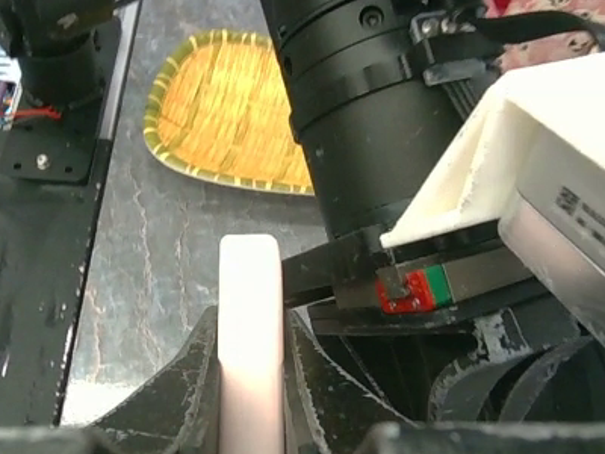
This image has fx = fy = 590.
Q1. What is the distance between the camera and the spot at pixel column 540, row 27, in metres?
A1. 0.151 metres

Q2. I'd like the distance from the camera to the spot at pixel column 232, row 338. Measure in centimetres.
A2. 10.3 centimetres

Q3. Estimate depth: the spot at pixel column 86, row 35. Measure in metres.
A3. 0.456 metres

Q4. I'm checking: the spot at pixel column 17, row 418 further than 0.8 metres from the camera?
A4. No

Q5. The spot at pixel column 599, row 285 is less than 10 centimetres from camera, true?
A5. Yes

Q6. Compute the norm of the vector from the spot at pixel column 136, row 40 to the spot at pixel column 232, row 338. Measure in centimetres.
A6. 51.8 centimetres

